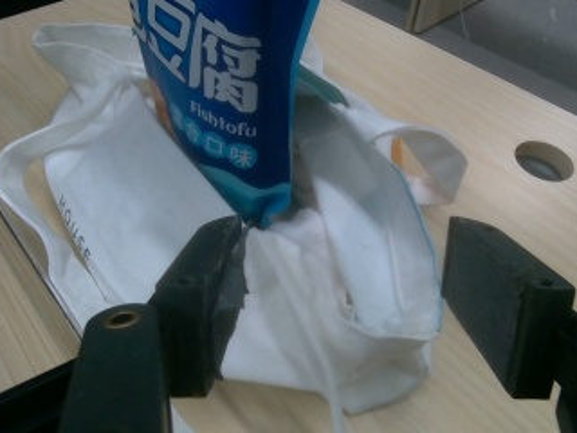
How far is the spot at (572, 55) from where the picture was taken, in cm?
136.5 cm
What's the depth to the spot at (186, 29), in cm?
16.6 cm
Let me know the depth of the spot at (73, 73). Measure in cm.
32.9 cm
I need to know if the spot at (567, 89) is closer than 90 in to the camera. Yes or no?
yes
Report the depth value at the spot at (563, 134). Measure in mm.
345 mm
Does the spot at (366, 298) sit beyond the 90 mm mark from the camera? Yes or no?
yes
